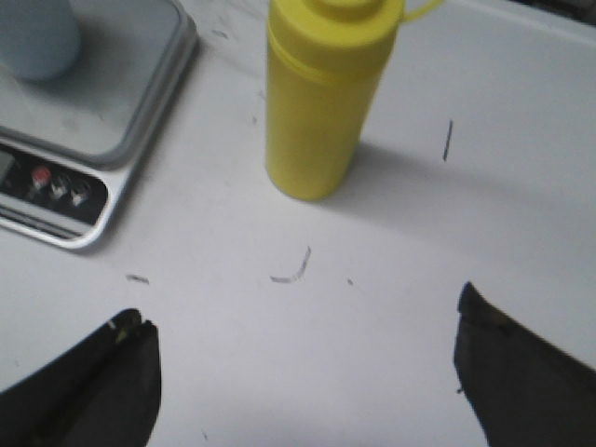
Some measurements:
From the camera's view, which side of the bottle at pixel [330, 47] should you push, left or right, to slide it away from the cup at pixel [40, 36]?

Left

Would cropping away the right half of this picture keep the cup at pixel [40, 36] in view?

Yes

